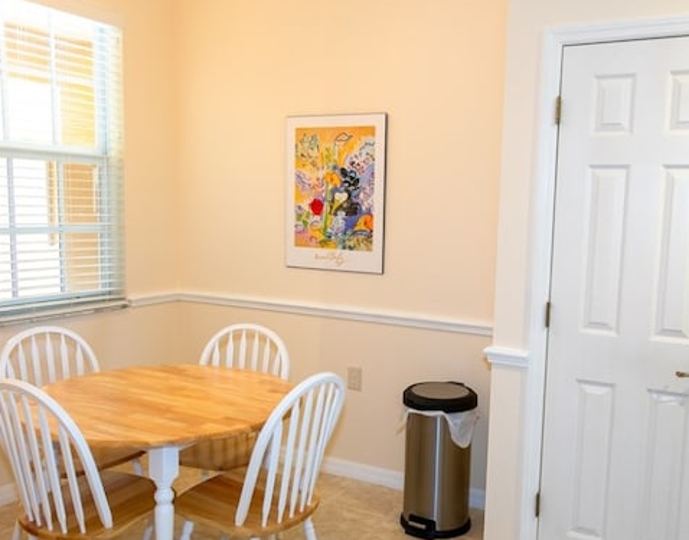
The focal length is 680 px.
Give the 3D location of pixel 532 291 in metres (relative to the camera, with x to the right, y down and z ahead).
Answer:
(0.73, 0.08, 2.63)

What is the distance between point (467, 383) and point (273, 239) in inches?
54.6

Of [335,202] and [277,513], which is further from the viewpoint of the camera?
[335,202]

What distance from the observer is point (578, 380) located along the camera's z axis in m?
2.58

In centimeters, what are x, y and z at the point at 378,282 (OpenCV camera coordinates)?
(18, 7, 361)

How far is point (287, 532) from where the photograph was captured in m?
3.10

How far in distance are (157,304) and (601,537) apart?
278cm

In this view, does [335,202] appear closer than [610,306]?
No

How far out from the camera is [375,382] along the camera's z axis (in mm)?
3653

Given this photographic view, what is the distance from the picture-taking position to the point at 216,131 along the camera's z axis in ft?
13.4

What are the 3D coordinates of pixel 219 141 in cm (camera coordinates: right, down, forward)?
(-74, -77, 409)

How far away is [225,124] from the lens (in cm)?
406

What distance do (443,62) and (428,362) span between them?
4.92ft

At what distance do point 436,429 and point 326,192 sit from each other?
1.43 m

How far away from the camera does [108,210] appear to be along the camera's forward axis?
12.9 feet

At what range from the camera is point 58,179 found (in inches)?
142

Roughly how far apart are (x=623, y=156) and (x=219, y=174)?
2.42 meters

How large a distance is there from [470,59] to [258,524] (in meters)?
2.30

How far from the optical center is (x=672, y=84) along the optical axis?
2362mm

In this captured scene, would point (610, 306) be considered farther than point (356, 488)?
No

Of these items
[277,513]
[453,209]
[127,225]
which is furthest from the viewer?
[127,225]

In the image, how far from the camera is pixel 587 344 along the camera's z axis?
256 cm

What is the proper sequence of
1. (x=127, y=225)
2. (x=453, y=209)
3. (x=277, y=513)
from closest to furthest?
(x=277, y=513) → (x=453, y=209) → (x=127, y=225)
